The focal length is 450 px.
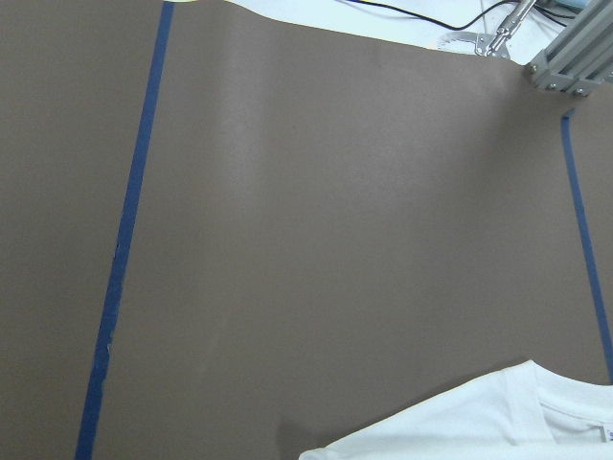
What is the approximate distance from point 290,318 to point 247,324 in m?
0.03

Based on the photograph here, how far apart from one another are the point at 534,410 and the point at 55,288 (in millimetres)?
358

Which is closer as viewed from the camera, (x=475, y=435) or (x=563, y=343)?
(x=475, y=435)

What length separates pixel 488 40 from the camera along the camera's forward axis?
0.59m

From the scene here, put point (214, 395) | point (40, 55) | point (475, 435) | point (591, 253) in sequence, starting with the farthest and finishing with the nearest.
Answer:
point (591, 253), point (40, 55), point (475, 435), point (214, 395)

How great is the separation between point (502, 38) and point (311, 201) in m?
0.41

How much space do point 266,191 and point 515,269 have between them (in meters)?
0.22

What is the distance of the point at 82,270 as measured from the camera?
0.31 metres

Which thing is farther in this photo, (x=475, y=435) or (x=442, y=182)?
(x=442, y=182)

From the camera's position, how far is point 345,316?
33.5 centimetres

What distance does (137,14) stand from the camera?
0.39 m

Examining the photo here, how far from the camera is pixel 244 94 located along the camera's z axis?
1.266ft

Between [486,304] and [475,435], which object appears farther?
[486,304]

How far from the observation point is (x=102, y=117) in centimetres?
35.1

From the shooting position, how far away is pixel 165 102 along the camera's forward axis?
367 millimetres

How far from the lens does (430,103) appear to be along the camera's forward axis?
0.43 m

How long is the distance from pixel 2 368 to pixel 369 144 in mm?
318

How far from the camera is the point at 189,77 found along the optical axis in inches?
14.97

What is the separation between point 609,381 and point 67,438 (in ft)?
1.33

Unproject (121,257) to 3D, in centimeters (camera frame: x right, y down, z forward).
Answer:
(-13.2, 1.8, 31.6)

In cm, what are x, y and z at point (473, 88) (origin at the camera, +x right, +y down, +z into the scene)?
(16.6, -14.4, 44.4)

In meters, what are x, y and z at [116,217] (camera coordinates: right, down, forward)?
(-0.139, -0.011, 0.326)

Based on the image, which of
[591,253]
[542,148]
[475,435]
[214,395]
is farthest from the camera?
[542,148]
